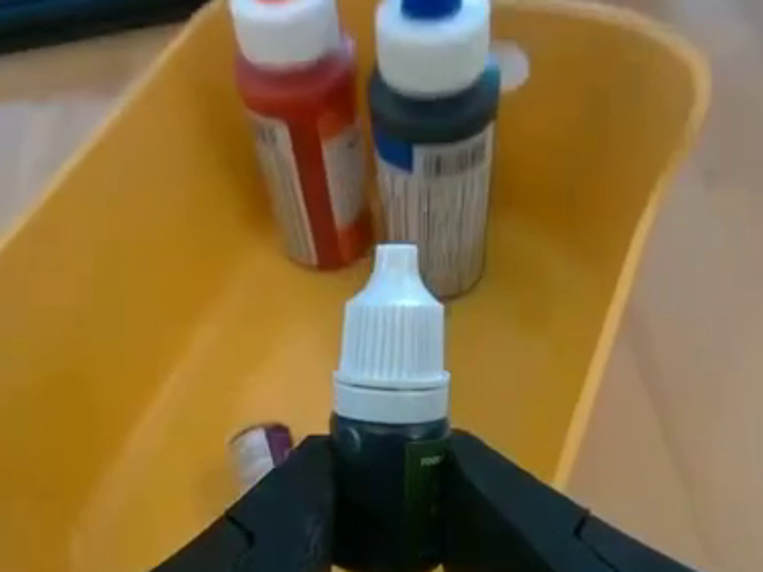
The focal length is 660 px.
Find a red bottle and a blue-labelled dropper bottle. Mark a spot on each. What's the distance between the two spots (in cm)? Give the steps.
Red bottle: pixel (296, 64), depth ≈ 17.5 cm
Blue-labelled dropper bottle: pixel (436, 82), depth ≈ 16.4 cm
Gap across the image ≈ 3.7 cm
Depth gap = 17.5 - 16.4 = 1.1 cm
Distance = sqrt(gap across the image^2 + depth gap^2) = sqrt(3.7^2 + 1.1^2) = 3.9 cm
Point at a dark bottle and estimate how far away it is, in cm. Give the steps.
Position in the image: (391, 377)
Edge pixels: (334, 411), (446, 411)
Size in the image = 446 - 334 = 112 px
True size ≈ 1.7 cm
Distance = focal length * true size / size in the image = 660 * 1.7 / 112 = 10.0 cm
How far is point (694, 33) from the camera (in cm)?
26.1
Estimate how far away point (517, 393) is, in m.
0.196
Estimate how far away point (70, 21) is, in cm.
33.2
